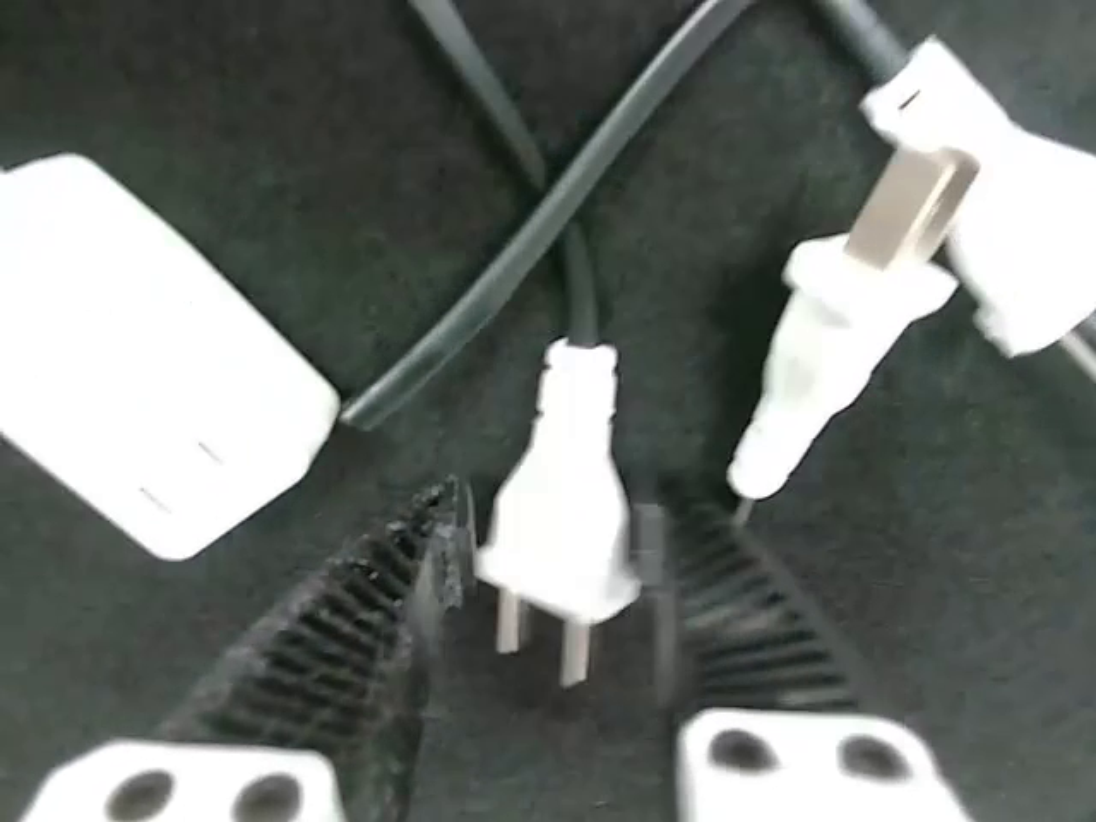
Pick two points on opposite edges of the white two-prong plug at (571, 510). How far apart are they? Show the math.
Actual span ≈ 2.1 cm
Opposite edges: (501, 486), (629, 530)
Span in the image = √((629 − 501)² + (530 − 486)²) = 135 px
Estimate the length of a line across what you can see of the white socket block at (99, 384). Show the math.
Actual span ≈ 3.4 cm
Opposite edges: (36, 461), (204, 260)
Span in the image = √((204 − 36)² + (461 − 260)²) = 262 px
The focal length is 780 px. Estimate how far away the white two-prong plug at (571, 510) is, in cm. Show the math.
Distance from the camera = focal length × actual span / span in the image = 780 × 2.1 / 135 = 12.1 cm
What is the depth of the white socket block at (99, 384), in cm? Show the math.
Distance from the camera = focal length × actual span / span in the image = 780 × 3.4 / 262 = 10.1 cm
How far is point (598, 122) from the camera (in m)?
0.101
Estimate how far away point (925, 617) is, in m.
0.140
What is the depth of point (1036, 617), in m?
0.140
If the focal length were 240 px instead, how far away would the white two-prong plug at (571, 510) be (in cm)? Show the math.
Distance from the camera = focal length × actual span / span in the image = 240 × 2.1 / 135 = 3.7 cm
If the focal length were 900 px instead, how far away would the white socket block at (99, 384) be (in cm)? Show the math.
Distance from the camera = focal length × actual span / span in the image = 900 × 3.4 / 262 = 11.7 cm
